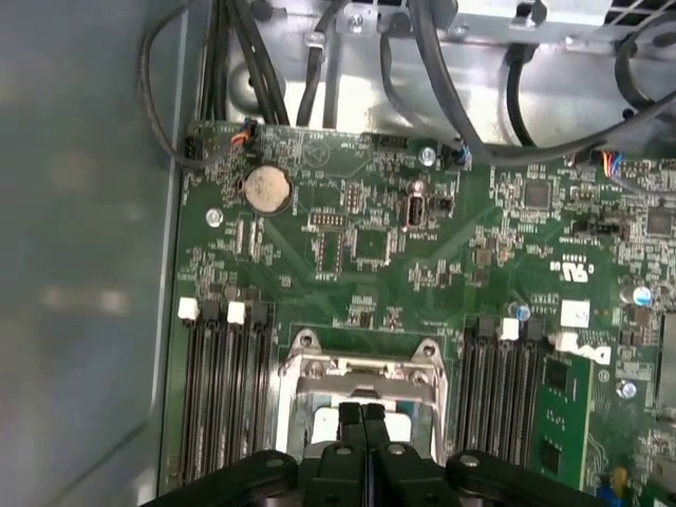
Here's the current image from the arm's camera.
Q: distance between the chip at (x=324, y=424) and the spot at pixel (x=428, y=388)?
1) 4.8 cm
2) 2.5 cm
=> 1
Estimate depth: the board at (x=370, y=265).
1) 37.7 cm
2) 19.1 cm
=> 2
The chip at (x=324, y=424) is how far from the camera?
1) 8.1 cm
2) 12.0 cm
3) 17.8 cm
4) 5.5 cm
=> 3
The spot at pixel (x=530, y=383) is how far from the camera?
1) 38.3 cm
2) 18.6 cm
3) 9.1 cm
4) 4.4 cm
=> 2
